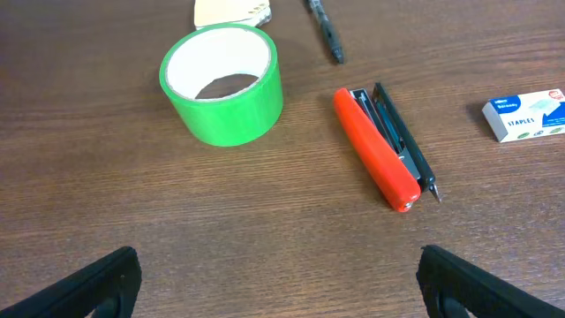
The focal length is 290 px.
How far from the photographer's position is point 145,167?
0.231m

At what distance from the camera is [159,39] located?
31.2 cm

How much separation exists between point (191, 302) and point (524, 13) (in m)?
0.389

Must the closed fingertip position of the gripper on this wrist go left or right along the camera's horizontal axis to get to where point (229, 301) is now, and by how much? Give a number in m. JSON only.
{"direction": "left", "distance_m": 0.033}

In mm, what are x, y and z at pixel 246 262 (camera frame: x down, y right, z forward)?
(67, -24, 187)

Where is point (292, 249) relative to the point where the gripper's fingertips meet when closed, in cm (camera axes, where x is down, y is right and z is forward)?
(2.5, 0.7, 9.3)

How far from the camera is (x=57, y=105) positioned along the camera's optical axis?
0.275 metres

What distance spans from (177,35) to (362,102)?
0.717ft

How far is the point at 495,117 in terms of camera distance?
211mm

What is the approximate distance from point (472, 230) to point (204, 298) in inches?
6.96

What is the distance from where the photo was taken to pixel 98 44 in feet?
1.041

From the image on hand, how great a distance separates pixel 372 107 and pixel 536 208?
0.415ft

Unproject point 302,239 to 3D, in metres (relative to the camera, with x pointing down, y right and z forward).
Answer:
(0.053, 0.012, 0.191)

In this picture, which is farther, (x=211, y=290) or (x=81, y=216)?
(x=81, y=216)

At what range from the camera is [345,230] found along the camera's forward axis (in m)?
0.191

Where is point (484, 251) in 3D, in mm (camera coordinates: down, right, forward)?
(57, 125, 177)

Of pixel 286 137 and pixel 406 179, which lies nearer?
pixel 406 179

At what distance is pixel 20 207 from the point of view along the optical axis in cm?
22.3

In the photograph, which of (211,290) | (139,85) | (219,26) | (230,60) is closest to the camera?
(211,290)

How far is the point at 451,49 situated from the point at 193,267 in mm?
288

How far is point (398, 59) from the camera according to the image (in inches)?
10.40

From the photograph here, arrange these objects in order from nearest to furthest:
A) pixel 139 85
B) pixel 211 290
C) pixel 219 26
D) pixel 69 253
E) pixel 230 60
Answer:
pixel 211 290
pixel 69 253
pixel 219 26
pixel 230 60
pixel 139 85

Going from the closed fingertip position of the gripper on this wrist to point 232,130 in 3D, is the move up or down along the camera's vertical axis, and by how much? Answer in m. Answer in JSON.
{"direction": "up", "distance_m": 0.056}

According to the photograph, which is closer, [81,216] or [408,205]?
[408,205]

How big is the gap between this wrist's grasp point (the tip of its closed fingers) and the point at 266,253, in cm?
9.8

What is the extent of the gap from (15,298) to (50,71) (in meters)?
0.227

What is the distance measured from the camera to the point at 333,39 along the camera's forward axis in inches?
10.88
